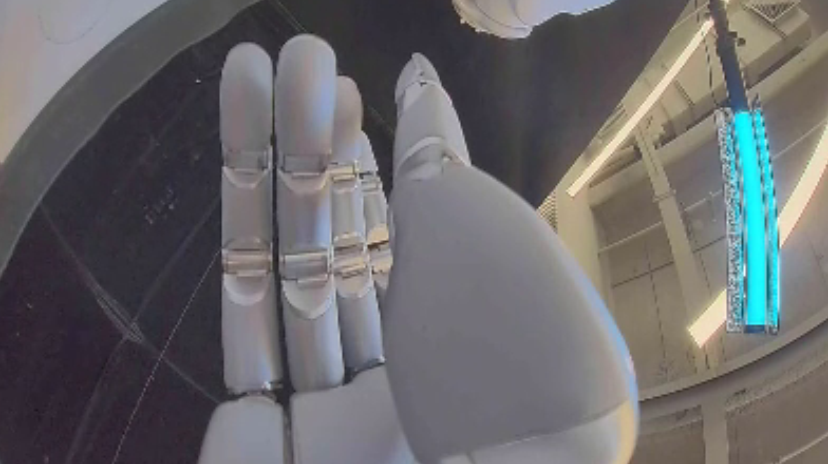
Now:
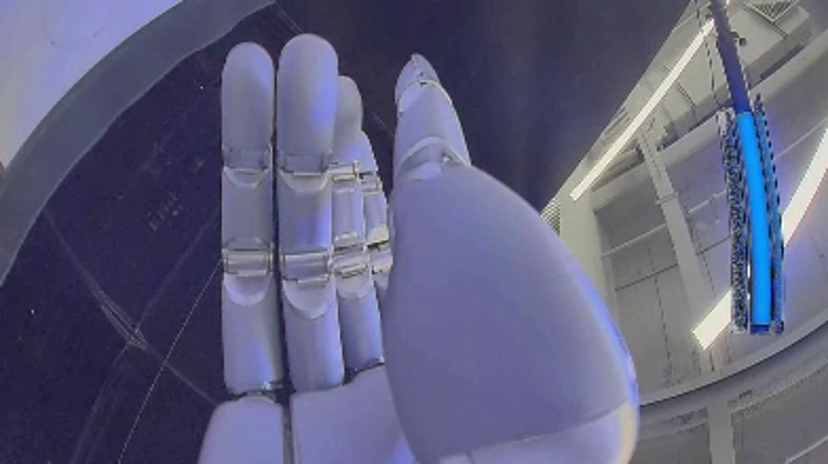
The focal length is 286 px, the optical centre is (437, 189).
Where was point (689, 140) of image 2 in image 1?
[687, 138]
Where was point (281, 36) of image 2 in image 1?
[279, 31]
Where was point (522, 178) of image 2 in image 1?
[519, 175]
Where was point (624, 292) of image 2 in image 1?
[620, 289]
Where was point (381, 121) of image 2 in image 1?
[378, 115]
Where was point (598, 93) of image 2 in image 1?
[596, 90]
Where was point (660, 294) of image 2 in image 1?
[656, 291]
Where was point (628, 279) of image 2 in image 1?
[624, 276]
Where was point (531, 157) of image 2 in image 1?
[528, 153]
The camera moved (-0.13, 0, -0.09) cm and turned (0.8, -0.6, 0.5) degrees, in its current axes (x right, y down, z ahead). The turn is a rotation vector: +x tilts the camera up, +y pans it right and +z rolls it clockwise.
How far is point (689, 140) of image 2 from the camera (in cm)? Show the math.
In image 1: (687, 138)
Lens distortion: too large to triangulate
Depth by eye ≈ 224.6 cm
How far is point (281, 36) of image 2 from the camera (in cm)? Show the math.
In image 1: (279, 31)
Lens distortion: too large to triangulate
Depth by eye ≈ 81.0 cm
